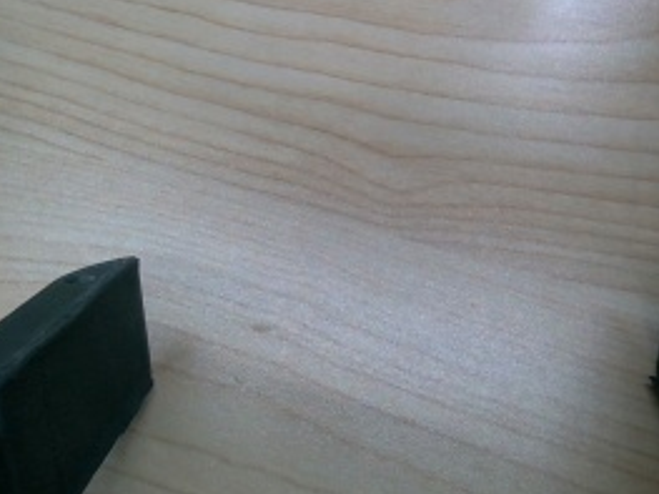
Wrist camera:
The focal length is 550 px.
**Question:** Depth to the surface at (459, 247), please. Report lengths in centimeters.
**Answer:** Depth: 10.7 centimeters.

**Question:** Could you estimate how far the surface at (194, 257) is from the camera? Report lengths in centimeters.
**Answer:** About 10.9 centimeters.

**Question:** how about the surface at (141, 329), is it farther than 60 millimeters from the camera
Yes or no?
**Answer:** yes

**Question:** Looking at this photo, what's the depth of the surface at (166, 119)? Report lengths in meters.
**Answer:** About 0.125 meters from the camera.

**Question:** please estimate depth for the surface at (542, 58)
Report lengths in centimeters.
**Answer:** Around 12.8 centimeters.

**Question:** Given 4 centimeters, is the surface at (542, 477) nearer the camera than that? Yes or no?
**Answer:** no

